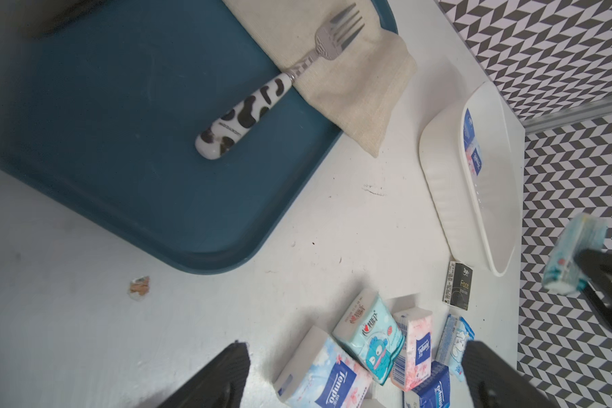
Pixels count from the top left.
Along the approach axis only, how far from the fingertips to the flat blue tray near x=140, y=158? Tell me briefly.
68mm or so.
The flat blue tray near x=140, y=158: lateral and vertical shift needed to align the TCP? Tell me briefly.
115mm to the left and 56mm up should do it.
